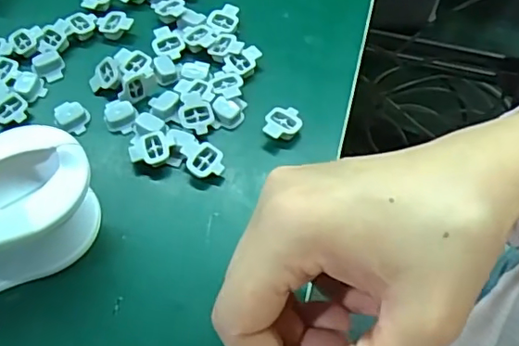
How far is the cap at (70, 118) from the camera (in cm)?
36.3
